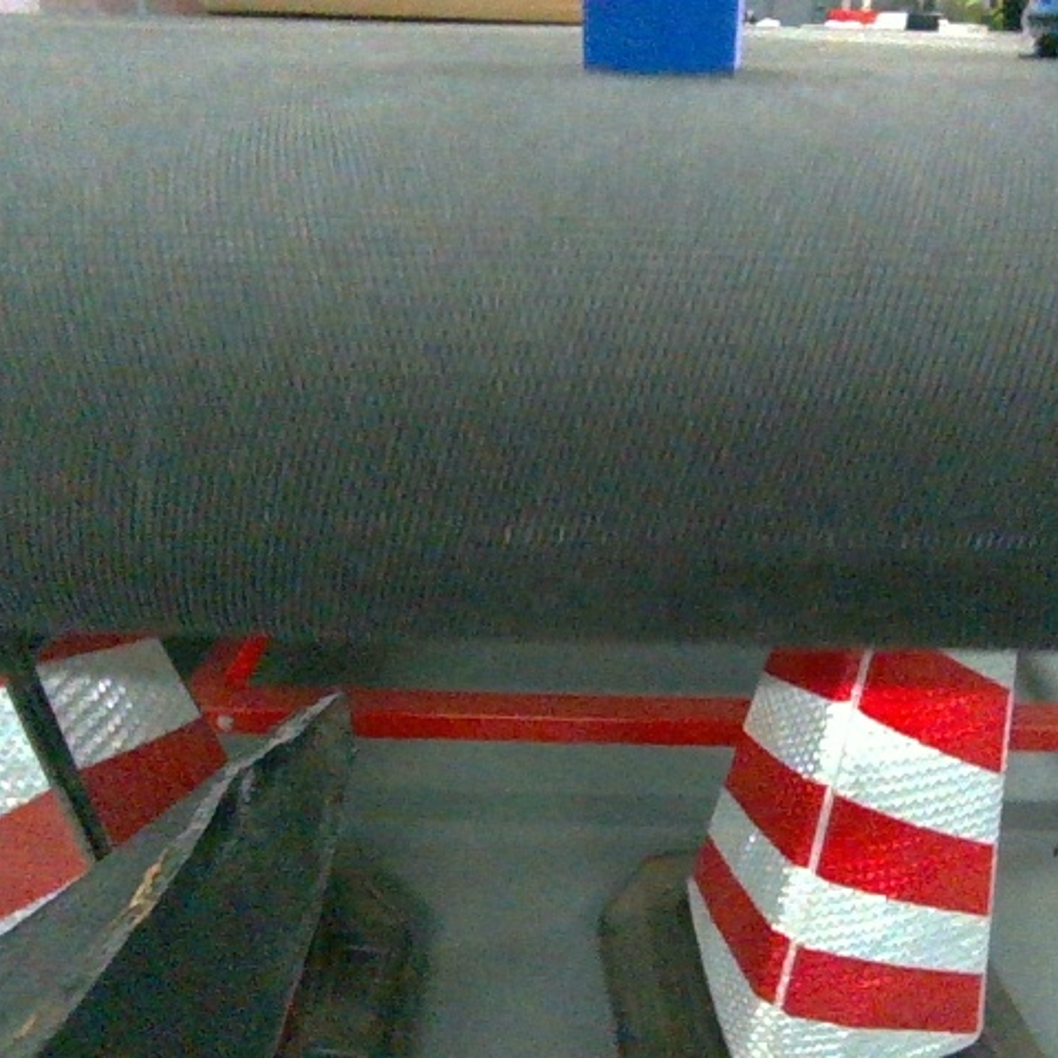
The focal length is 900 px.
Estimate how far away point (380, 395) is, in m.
0.126
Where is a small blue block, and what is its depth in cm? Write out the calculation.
Position in the image: (673, 45)
Opposite edges: (585, 37), (739, 37)
Size in the image = 739 - 585 = 154 px
True size ≈ 4.3 cm
Depth = focal length × true size / size in the image = 900 × 4.3 / 154 = 25.1 cm
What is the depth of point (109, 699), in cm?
51.6
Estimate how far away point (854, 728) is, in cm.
54.3
